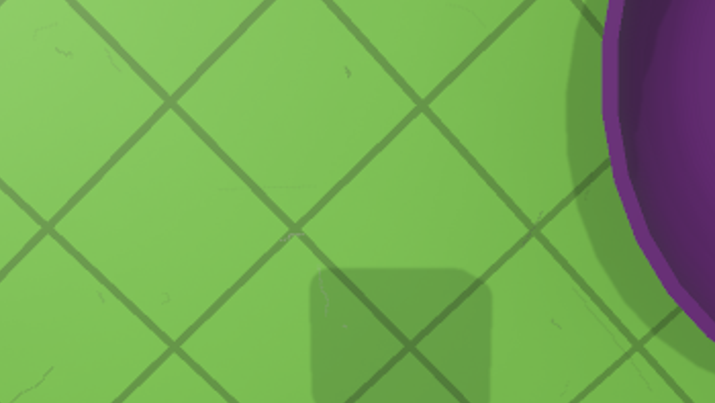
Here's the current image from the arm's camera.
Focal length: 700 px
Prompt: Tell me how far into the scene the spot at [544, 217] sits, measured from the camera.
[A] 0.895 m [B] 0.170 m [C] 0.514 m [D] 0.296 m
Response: [B]

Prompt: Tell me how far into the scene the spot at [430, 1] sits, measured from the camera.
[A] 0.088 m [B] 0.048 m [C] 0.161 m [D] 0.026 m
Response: [C]

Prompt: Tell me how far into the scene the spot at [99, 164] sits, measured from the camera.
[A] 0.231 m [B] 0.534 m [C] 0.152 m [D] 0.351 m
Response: [C]

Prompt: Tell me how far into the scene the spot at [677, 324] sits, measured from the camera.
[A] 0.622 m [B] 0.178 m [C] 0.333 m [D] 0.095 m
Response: [B]

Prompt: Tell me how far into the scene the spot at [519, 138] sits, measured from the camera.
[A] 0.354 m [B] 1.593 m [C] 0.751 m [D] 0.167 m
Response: [D]

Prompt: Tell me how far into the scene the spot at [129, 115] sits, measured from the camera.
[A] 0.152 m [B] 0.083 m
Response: [A]

